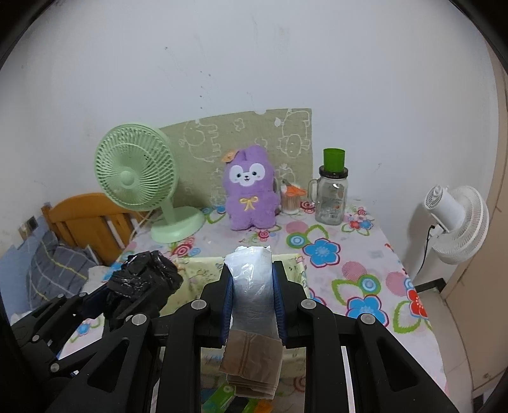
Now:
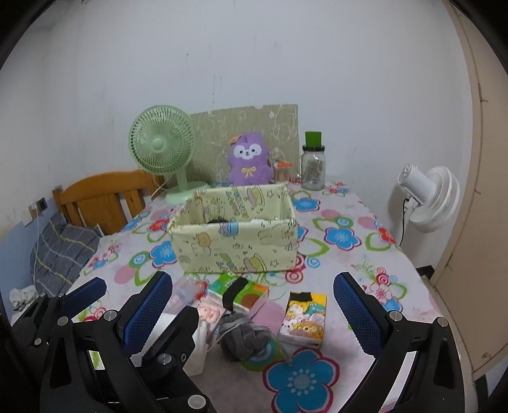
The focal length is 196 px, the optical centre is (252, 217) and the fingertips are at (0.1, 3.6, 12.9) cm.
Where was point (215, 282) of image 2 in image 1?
[209, 400]
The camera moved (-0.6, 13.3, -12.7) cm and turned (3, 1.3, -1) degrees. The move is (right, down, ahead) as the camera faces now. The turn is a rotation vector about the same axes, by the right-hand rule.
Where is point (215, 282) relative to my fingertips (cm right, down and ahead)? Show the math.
Match in image 1: (209, 400)
Lens distortion: too large to triangulate
Depth ≈ 26.5 cm
Right of the camera ≈ -5.3 cm
Down from the camera ≈ 9.2 cm
From the fingertips = (right, down, depth) - fingertips = (-5.3, 9.2, 26.5) - (0.1, 3.6, 12.9) = (-5.4, 5.6, 13.6) cm
Would closing now pinch that exact spot? no
